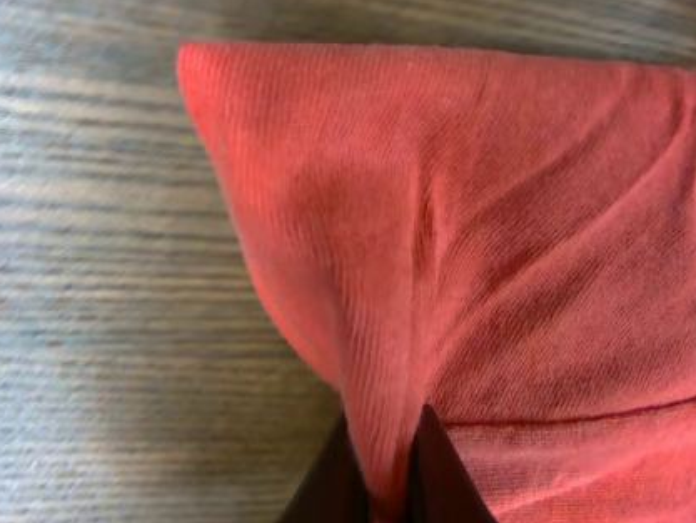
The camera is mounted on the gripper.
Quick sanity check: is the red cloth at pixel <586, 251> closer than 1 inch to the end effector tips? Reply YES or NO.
NO.
